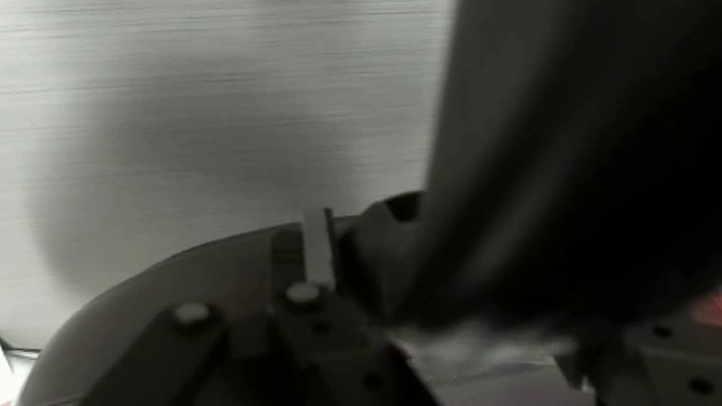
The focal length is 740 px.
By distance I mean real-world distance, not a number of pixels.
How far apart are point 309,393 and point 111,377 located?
0.089 feet

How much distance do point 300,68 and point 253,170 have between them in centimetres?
7.6

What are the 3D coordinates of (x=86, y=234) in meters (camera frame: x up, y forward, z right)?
(-0.019, 0.418, -0.160)

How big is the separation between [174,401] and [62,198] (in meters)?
0.33

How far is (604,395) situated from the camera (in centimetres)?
13.0

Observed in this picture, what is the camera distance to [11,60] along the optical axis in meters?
0.31

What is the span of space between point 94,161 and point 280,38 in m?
0.12

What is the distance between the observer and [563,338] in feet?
0.41

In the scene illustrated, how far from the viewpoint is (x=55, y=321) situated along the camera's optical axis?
1.574 ft

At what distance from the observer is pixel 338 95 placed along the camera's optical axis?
369 mm

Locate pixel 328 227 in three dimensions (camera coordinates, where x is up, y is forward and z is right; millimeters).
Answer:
(-5, 153, -7)

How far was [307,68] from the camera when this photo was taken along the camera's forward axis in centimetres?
35.0

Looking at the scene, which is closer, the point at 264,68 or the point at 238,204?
the point at 264,68

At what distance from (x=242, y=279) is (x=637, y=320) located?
10.7 cm

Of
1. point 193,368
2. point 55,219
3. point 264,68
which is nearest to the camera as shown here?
point 193,368

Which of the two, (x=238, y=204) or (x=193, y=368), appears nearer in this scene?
(x=193, y=368)

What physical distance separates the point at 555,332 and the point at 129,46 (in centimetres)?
25.3

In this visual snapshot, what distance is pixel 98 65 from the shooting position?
32.3 centimetres

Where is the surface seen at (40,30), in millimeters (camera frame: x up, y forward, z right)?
(74, 301, -137)

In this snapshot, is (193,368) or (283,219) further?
(283,219)

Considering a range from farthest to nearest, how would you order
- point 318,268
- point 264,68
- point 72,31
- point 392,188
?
1. point 392,188
2. point 264,68
3. point 72,31
4. point 318,268

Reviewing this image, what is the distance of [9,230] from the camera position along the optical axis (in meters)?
0.40

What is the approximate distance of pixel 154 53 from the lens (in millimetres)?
323
